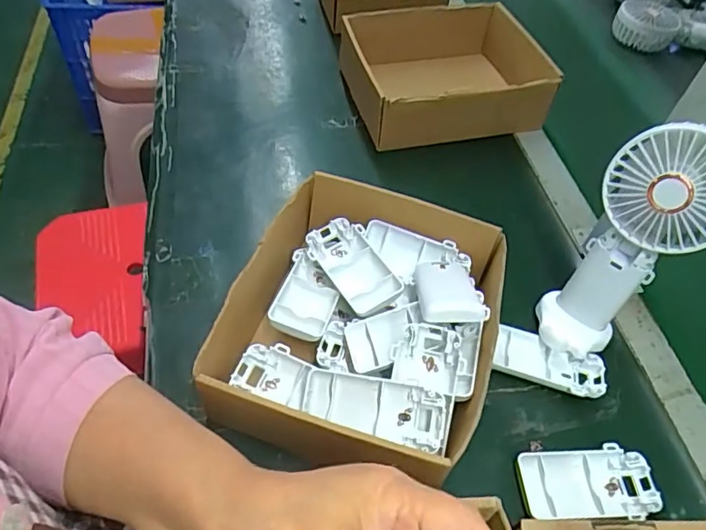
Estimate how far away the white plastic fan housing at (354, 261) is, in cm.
45.0
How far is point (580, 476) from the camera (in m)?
0.375
